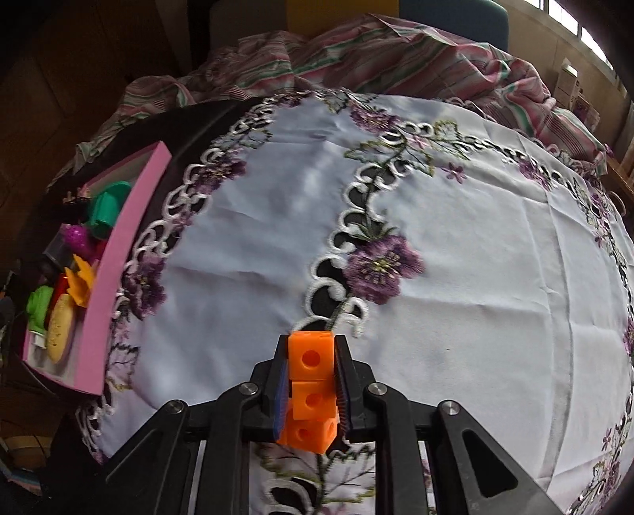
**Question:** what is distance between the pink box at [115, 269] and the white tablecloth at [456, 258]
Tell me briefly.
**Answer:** Somewhere around 11.6 inches.

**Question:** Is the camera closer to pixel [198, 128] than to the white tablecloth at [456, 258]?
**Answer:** no

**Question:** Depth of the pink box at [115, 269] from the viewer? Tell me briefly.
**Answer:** Somewhere near 6.8 inches.

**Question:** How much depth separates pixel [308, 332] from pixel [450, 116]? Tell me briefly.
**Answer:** About 5.3 inches.

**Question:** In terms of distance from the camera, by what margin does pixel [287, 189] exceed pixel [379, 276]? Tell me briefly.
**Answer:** Just about 1.7 inches.

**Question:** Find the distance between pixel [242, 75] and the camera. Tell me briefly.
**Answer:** Its depth is about 17.2 inches.

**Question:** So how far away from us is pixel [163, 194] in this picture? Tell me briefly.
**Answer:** Estimated at 9.1 inches.

